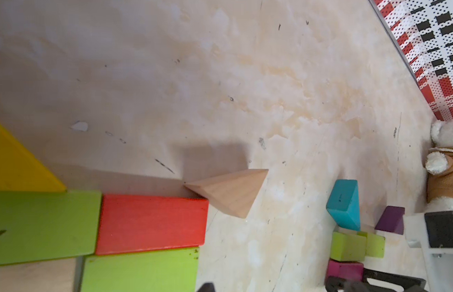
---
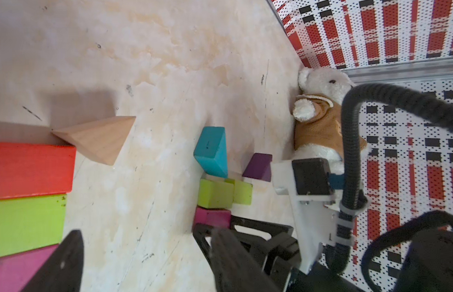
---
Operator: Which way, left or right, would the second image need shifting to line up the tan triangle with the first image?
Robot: right
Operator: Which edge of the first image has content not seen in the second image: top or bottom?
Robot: top
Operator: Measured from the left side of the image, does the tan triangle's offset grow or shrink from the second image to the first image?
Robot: grow
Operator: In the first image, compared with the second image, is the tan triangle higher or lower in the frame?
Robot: lower
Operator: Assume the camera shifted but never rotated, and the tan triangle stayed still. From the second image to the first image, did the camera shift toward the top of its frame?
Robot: yes
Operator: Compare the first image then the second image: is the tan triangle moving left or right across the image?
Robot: left
